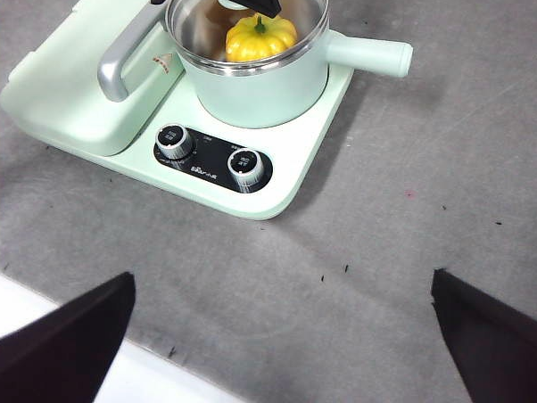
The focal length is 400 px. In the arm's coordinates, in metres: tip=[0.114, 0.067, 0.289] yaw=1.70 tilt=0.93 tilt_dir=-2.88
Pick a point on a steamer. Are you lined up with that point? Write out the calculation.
Steamer: pixel (258, 94)
Going straight down, the gripper lands at: (333, 382)
Error right in the image ~ -0.053 m
Error up in the image ~ 0.237 m
Image right, in the arm's axes = (cos(yaw), sin(yaw)) = (cos(1.70), sin(1.70)) = (-0.129, 0.992)
Image up, in the arm's axes = (-sin(yaw), cos(yaw)) = (-0.992, -0.129)
Move = error right * image right + error up * image up = -0.053 * (-0.129, 0.992) + 0.237 * (-0.992, -0.129) = (-0.228, -0.083) m
Goal = tip + move = (0.114, 0.067) + (-0.228, -0.083) = (-0.114, -0.016) m
Distance to move = sqrt((-0.228)**2 + (-0.083)**2) = 0.243 m
Lined up (within 0.02 m)? 0.243 >= 0.02, so no
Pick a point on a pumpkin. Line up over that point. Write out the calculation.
Pumpkin: pixel (260, 38)
Going straight down, the gripper lands at: (333, 382)
Error right in the image ~ -0.053 m
Error up in the image ~ 0.312 m
Image right, in the arm's axes = (cos(yaw), sin(yaw)) = (cos(1.70), sin(1.70)) = (-0.129, 0.992)
Image up, in the arm's axes = (-sin(yaw), cos(yaw)) = (-0.992, -0.129)
Move = error right * image right + error up * image up = -0.053 * (-0.129, 0.992) + 0.312 * (-0.992, -0.129) = (-0.303, -0.093) m
Goal = tip + move = (0.114, 0.067) + (-0.303, -0.093) = (-0.189, -0.026) m
Distance to move = sqrt((-0.303)**2 + (-0.093)**2) = 0.317 m
Lined up to begin with (within 0.02 m)? 0.317 >= 0.02, so no
